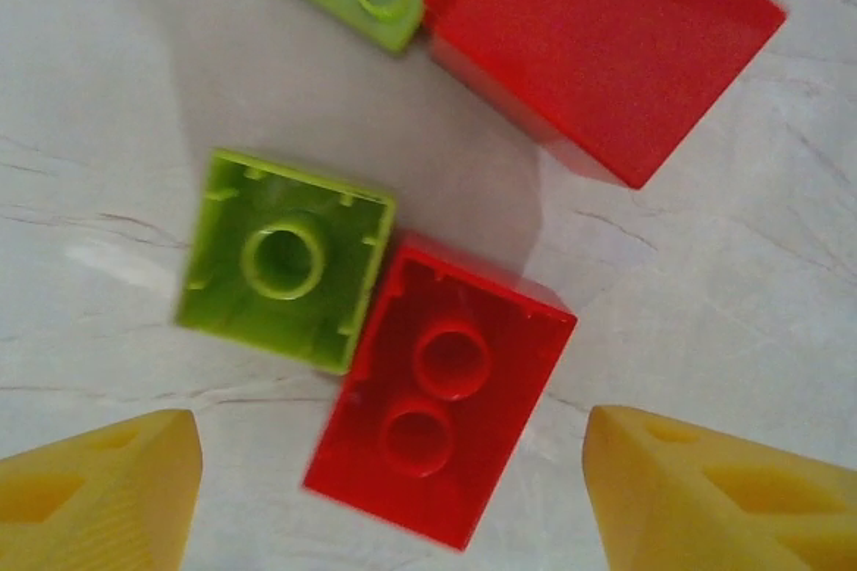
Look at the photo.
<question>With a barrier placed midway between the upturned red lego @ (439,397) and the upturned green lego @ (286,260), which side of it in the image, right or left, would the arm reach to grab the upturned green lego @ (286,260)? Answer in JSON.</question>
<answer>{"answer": "left"}</answer>
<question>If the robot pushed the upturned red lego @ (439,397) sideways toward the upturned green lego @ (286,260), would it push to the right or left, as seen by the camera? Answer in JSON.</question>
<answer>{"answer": "left"}</answer>
